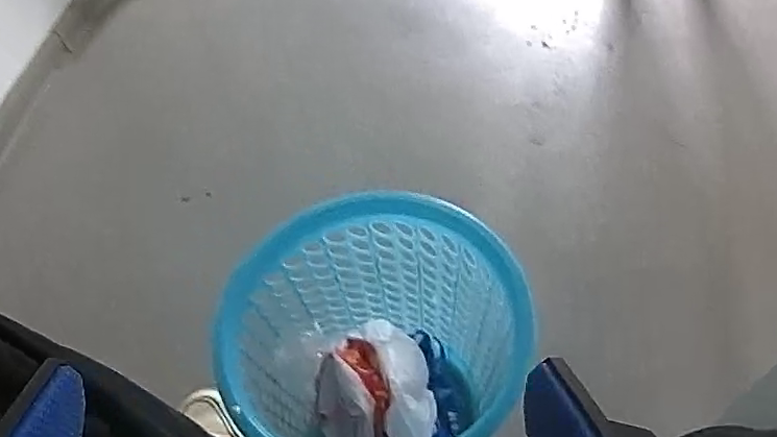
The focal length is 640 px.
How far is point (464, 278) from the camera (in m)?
0.61
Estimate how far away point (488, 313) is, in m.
0.59
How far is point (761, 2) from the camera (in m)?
0.98
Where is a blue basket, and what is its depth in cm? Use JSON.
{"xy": [414, 262], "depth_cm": 64.9}
